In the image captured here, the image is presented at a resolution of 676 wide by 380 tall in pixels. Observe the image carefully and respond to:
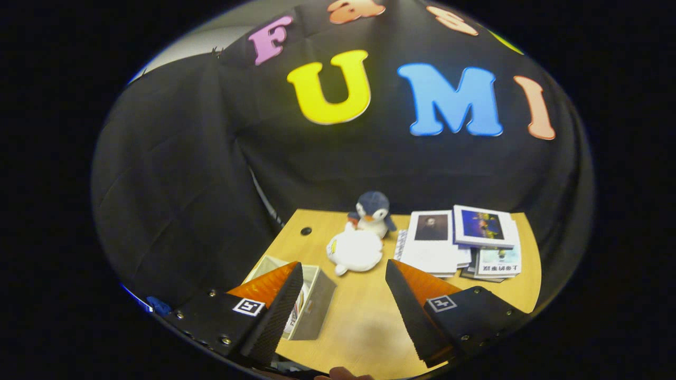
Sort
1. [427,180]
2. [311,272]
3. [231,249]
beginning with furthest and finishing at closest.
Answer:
[231,249], [427,180], [311,272]

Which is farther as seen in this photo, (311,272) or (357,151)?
(357,151)

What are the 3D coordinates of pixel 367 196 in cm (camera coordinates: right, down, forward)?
(7.8, -0.1, 53.2)

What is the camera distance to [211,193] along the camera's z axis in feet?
2.621

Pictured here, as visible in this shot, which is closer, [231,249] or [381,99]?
[381,99]

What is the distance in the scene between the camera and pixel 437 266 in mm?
380

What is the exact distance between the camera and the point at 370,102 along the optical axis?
489mm

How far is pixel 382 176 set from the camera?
665 millimetres

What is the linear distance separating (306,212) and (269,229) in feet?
1.460

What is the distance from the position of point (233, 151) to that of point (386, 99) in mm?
911

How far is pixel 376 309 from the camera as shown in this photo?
397mm

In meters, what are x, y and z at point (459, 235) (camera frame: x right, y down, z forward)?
(0.335, 0.127, 0.403)

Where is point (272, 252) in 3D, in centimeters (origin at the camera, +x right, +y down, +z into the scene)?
(-31.7, 28.8, 70.0)

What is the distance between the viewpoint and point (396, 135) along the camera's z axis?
1.755ft

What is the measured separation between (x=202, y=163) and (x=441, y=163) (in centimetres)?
119.7

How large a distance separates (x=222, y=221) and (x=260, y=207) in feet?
0.995

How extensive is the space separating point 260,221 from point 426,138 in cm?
111.1

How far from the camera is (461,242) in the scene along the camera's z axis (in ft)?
1.285

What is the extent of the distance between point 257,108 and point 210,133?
40.4cm

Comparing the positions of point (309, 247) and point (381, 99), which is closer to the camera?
point (381, 99)

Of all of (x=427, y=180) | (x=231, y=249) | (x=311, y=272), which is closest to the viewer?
(x=311, y=272)

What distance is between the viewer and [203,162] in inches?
29.95

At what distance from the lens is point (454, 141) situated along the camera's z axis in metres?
0.460
